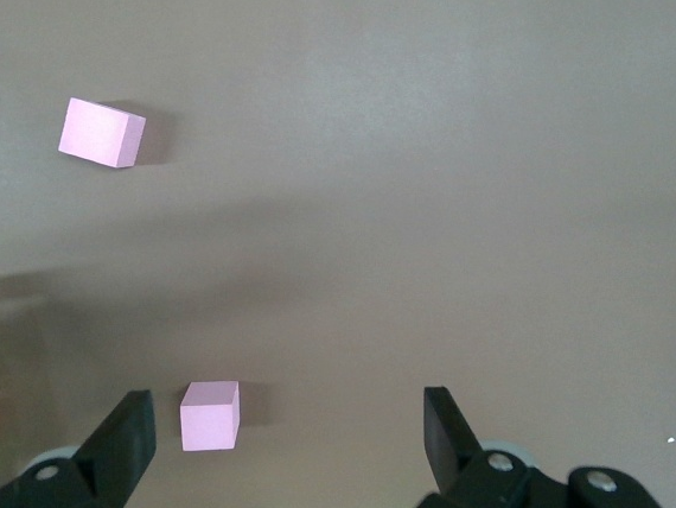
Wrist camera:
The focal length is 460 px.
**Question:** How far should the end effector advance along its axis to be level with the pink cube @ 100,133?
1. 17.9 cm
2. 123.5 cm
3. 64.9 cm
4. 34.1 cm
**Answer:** 4.

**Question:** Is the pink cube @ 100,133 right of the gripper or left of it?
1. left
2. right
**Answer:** 1.

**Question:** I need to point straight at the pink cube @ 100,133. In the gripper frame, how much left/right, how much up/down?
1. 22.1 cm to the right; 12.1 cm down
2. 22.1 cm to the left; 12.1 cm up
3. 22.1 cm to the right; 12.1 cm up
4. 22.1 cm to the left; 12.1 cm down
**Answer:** 2.

